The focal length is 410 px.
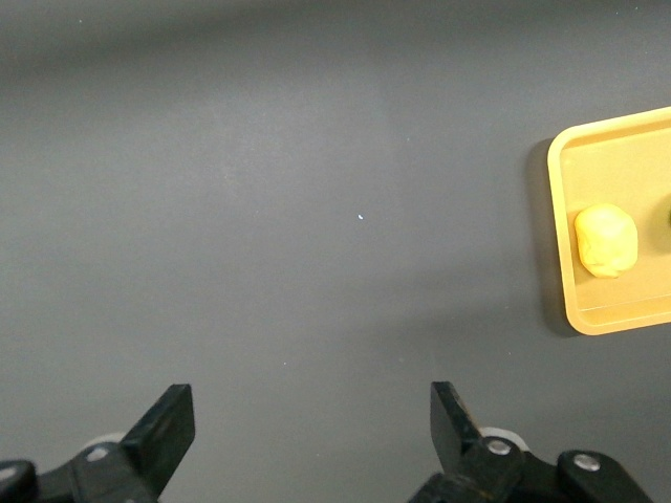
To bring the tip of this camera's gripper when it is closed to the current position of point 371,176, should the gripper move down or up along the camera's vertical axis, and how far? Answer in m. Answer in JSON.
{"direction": "up", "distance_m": 0.164}

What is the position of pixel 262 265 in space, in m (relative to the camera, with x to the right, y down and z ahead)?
(-0.101, 0.013, 0.539)

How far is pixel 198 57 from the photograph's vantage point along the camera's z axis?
1.652 ft

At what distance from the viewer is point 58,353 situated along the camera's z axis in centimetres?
56.4

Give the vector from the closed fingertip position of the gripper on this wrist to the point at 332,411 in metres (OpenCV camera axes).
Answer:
(0.002, 0.155, 0.402)

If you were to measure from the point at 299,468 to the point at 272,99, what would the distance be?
509 millimetres

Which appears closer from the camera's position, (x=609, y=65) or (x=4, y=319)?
(x=609, y=65)

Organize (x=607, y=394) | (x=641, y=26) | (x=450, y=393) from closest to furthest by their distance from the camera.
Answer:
(x=450, y=393), (x=641, y=26), (x=607, y=394)

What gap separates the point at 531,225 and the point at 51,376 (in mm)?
688

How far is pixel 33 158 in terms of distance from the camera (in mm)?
526

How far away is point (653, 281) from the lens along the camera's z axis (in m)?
0.527

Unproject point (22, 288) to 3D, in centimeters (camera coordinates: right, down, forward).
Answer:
(-43.3, 4.5, 55.2)

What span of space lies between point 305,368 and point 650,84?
22.29 inches

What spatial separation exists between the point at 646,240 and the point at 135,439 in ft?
2.008

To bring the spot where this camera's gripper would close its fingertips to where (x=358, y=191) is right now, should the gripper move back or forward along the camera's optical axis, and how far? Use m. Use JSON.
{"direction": "forward", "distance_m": 0.358}

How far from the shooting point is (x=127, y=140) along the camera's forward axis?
520 millimetres

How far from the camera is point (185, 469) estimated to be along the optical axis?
585 mm

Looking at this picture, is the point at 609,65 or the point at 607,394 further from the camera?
the point at 607,394

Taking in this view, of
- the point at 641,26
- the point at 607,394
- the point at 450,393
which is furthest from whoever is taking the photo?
the point at 607,394

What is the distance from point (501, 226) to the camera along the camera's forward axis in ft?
1.719

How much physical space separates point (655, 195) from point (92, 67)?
73.1cm

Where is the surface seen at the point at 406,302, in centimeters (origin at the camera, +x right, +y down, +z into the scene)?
(9.0, 6.2, 54.2)

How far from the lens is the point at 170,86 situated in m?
0.509

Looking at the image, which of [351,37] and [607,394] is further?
[607,394]

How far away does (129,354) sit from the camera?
0.561 m

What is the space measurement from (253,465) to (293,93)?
0.515 m

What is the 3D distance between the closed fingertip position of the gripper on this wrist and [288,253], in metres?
0.382
